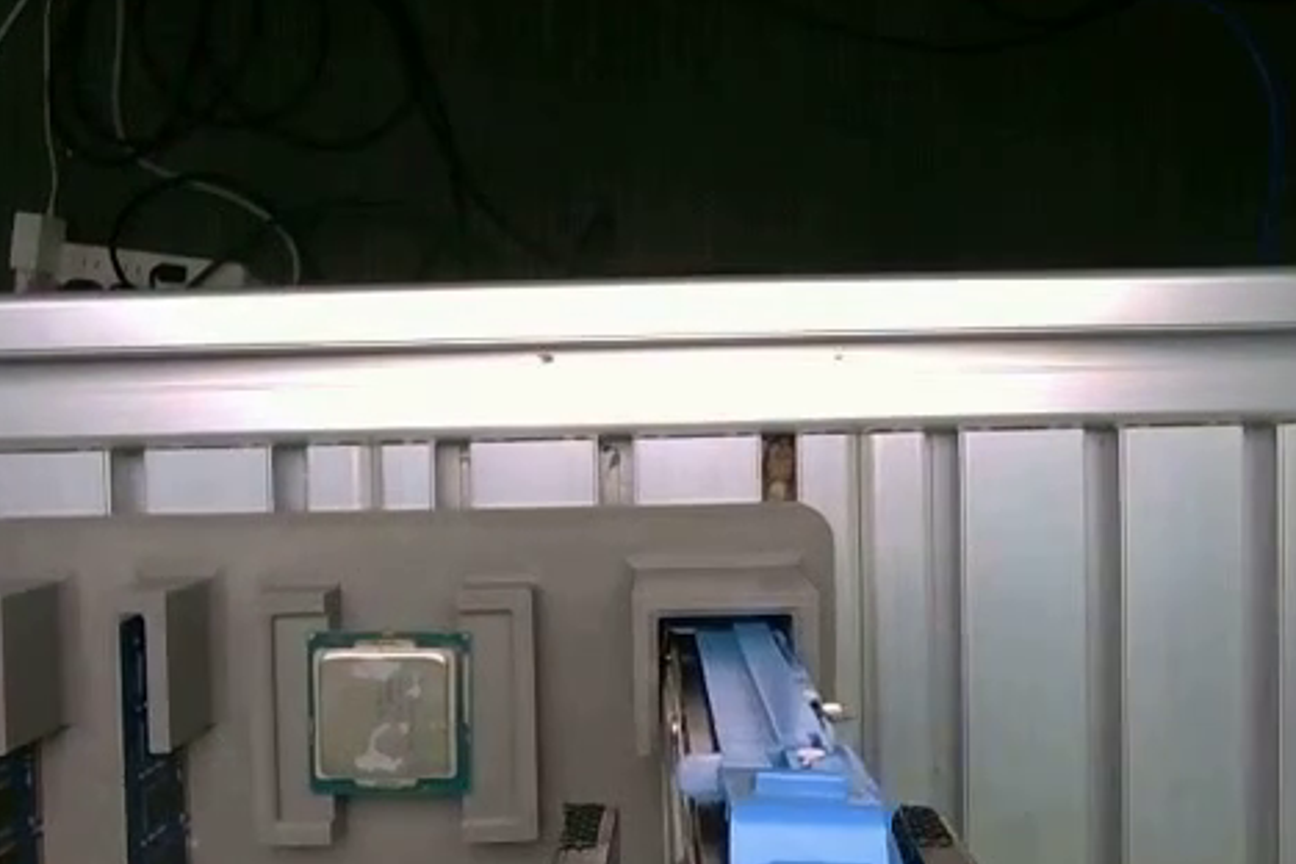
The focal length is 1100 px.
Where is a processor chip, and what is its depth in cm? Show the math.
Position in the image: (389, 690)
Opposite edges: (311, 711), (466, 711)
Size in the image = 466 − 311 = 155 px
True size ≈ 3.5 cm
Distance = focal length × true size ÷ size in the image = 1100 × 3.5 ÷ 155 = 24.8 cm
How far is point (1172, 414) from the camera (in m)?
0.270
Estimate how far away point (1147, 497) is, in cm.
27.1
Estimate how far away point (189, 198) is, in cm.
108.9
